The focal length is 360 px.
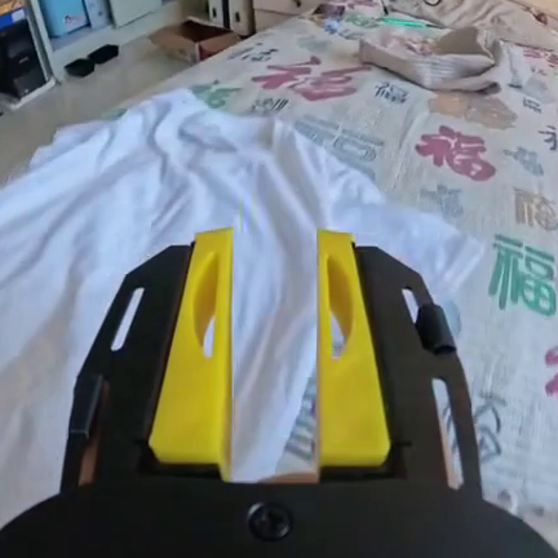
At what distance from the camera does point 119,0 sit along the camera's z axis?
1861mm

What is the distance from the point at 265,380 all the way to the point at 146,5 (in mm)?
2855

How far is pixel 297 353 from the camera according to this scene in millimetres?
359

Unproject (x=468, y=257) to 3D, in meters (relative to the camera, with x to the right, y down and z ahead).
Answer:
(0.240, -0.023, 0.422)

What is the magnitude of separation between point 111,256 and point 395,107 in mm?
577

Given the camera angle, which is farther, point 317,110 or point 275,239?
point 317,110

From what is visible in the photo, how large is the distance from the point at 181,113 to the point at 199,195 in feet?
0.784

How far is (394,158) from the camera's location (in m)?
0.543

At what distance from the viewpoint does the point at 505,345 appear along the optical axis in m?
0.356

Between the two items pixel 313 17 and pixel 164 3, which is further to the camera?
pixel 164 3

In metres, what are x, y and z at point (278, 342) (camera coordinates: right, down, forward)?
(-0.001, 0.065, 0.365)

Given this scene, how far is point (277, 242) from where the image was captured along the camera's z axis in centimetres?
43.6

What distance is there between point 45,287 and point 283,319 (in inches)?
11.47

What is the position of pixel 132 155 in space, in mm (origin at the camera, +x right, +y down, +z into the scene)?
(-241, -198, 539)

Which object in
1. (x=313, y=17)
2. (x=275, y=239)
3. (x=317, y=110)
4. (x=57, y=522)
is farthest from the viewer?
(x=313, y=17)

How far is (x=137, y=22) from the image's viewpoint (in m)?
2.100

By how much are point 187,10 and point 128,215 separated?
9.333ft

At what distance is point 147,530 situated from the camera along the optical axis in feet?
0.150

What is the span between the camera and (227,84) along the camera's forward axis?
2.308 feet

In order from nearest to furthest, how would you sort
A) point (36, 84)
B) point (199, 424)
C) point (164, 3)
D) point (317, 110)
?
point (199, 424), point (317, 110), point (36, 84), point (164, 3)

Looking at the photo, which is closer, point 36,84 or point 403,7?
point 403,7

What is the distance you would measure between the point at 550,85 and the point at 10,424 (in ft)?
4.539

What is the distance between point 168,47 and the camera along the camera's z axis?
5.875 ft
